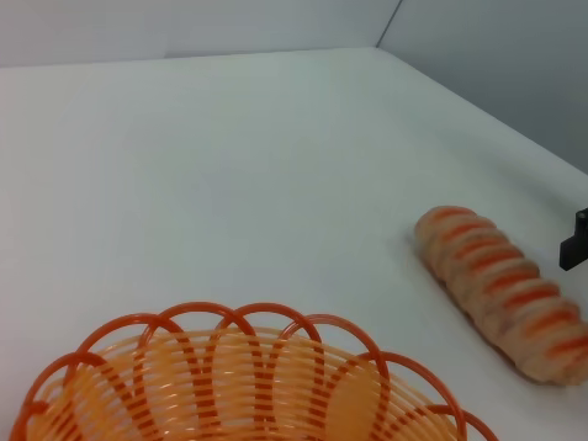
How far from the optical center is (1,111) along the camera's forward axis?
0.473m

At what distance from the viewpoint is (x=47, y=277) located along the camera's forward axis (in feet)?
1.210

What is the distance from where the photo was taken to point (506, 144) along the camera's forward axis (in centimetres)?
82.0

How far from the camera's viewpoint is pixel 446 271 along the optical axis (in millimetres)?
500

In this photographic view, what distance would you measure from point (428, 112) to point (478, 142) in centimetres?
6.3

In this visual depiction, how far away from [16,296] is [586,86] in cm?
76.7

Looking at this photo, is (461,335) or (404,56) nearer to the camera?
(461,335)

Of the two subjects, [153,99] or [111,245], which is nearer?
[111,245]

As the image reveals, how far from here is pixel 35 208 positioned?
407 millimetres

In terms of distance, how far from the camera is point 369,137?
2.225ft

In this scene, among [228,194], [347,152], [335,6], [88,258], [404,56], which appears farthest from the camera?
[404,56]

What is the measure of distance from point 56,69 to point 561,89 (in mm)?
628

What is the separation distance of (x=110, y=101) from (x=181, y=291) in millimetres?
204

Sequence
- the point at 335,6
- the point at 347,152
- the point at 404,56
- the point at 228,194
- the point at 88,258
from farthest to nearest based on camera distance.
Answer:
1. the point at 404,56
2. the point at 335,6
3. the point at 347,152
4. the point at 228,194
5. the point at 88,258

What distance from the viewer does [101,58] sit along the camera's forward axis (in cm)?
57.9

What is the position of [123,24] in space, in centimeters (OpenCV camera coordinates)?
(-12.9, -14.9, 56.7)

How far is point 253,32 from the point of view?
705mm

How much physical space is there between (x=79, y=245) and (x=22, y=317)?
6.3 centimetres

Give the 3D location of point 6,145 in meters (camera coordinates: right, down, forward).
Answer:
(-0.170, -0.044, 0.444)

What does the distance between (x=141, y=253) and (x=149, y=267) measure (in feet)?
0.040

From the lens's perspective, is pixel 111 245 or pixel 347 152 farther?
pixel 347 152

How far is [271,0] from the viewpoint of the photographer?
0.680 metres

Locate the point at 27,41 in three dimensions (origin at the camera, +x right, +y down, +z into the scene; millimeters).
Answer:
(-182, -123, 512)
